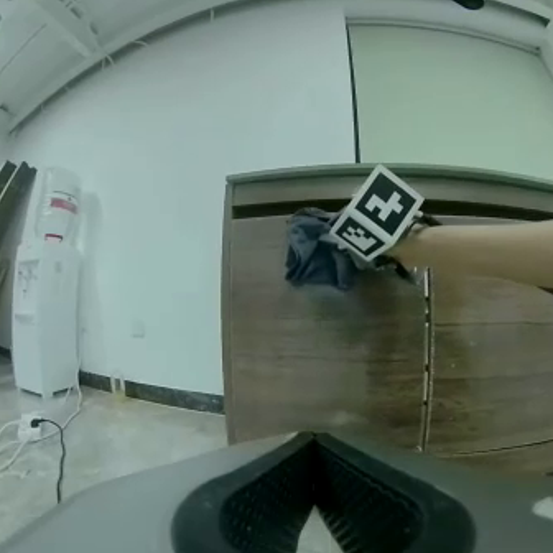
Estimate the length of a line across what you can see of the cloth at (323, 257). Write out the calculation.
Actual span: about 12.8 cm
Opposite edges: (322, 286), (326, 213)
Span in pixels = sqrt((326 - 322)^2 + (286 - 213)^2) = 73 px
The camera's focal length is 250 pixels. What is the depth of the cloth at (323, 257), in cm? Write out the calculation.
Distance = focal length * actual span / span in pixels = 250 * 12.8 / 73 = 43.8 cm
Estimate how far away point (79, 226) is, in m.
1.180
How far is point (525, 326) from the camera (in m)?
0.372
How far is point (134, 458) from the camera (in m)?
0.642
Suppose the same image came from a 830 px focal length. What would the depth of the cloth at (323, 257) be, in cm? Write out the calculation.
Distance = focal length * actual span / span in pixels = 830 * 12.8 / 73 = 145.5 cm
